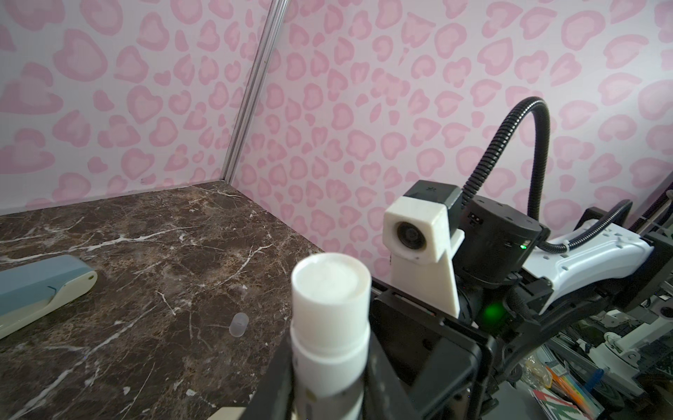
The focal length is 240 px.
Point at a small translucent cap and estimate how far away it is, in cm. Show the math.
Pixel: (238, 324)
Opposite edges: (233, 336), (244, 313)
Apparent size = √((244 − 233)² + (336 − 313)²) = 25 px
Actual size ≈ 4.0 cm
Depth = focal length × actual size / apparent size = 240 × 4.0 / 25 = 38.4 cm
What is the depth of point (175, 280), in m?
0.415
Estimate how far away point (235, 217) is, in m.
0.653
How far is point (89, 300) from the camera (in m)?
0.328
